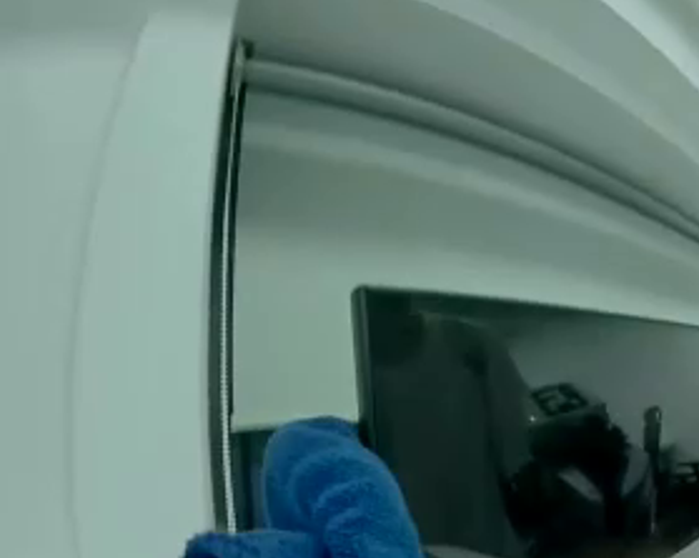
What's the depth to the surface at (562,344)? From the viewpoint of this photo, the surface at (562,344) is 15.7cm away.
Tell me how much more distant the surface at (512,276) is than the surface at (329,361). Measured from the camera, the surface at (512,276) sits behind the surface at (329,361) by 18.3cm.
For the log: distance between the surface at (131,273) and the surface at (562,344)? The vector from the surface at (131,273) to the surface at (562,344) has a length of 28.7cm.
Work out whether the surface at (219,266) or the surface at (662,221) is the more distant one. Looking at the surface at (219,266) and the surface at (662,221), the one further back is the surface at (662,221).
Depth of the surface at (557,128) from the viewer? The surface at (557,128) lies at roughly 82.5cm from the camera.
distance from camera to the surface at (131,273)? The z-distance from the camera to the surface at (131,273) is 26.8cm.
